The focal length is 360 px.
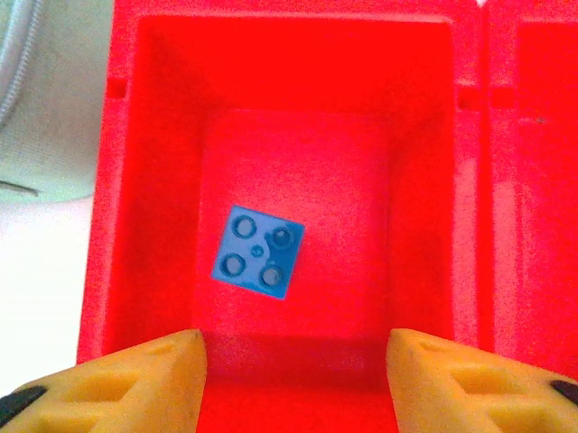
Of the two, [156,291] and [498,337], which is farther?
[156,291]

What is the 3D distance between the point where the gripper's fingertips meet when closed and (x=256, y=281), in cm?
5.3

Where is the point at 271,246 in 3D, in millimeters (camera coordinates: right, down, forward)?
(-7, 13, 146)

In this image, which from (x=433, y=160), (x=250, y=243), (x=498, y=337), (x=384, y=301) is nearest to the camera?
(x=498, y=337)

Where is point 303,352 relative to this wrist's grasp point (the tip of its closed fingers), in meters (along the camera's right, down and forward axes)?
(0.006, 0.033, 0.083)

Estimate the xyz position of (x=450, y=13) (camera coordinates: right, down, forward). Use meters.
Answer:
(0.051, -0.064, 0.111)

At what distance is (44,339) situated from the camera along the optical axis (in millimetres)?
185

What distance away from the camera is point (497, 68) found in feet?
0.353

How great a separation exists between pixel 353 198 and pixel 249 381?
0.105 meters

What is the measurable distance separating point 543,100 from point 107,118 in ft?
0.603

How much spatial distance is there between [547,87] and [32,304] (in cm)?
26.9

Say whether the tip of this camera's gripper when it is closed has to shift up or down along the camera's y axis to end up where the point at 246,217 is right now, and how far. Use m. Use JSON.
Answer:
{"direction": "up", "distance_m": 0.034}

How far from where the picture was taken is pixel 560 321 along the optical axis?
17.3cm

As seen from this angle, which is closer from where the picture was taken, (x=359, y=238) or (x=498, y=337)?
(x=498, y=337)

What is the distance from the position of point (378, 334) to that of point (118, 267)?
0.125 m

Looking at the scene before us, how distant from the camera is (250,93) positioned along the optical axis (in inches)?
6.57

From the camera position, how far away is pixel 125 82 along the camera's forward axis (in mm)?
112

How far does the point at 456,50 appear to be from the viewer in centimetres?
11.0

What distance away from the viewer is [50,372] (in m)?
0.183

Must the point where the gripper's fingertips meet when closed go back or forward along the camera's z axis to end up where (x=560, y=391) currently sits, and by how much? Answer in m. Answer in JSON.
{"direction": "back", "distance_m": 0.033}

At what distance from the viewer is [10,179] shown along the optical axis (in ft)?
0.462

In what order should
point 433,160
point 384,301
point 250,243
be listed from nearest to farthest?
point 433,160 < point 250,243 < point 384,301

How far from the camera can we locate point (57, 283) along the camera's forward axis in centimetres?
18.7

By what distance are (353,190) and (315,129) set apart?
3.8cm

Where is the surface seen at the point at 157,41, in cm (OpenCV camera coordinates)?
(-4.6, -6.1, 12.3)

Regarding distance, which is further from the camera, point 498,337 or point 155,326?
point 155,326

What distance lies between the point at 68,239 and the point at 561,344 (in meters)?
0.258
